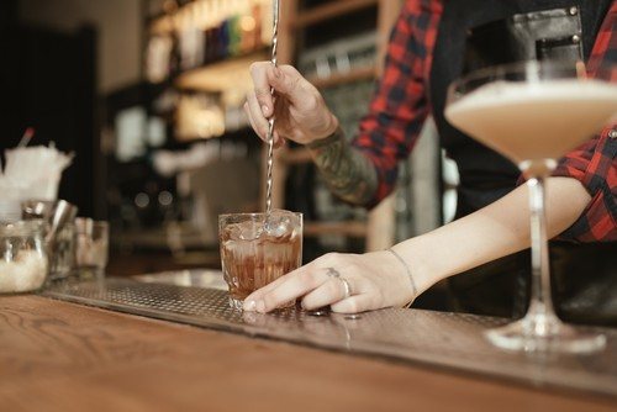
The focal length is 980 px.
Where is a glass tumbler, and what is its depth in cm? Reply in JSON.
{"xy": [258, 249], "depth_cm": 86.7}
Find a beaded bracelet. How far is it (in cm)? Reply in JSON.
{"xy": [409, 275], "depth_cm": 88.6}
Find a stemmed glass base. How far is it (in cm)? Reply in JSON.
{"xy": [546, 336], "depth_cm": 69.7}
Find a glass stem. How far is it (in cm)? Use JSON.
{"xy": [539, 255], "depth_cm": 68.9}
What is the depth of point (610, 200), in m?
0.95
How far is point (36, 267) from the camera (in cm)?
108.6
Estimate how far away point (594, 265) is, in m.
1.08
